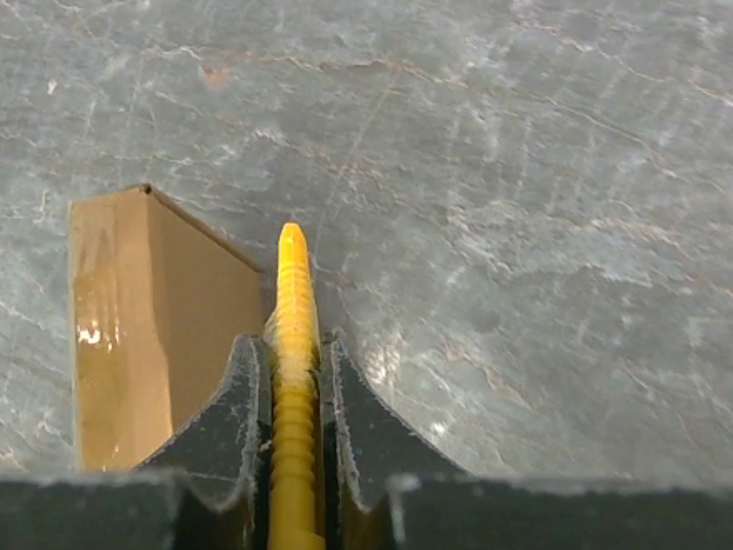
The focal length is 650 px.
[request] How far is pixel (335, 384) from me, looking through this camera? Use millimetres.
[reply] approx. 112 mm
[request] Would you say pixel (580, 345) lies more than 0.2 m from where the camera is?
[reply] yep
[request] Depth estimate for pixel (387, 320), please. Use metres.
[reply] approx. 0.328 m
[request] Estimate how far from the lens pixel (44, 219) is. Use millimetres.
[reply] approx. 400 mm
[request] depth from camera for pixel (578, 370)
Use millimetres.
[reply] approx. 300 mm
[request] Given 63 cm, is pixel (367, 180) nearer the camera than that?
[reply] yep
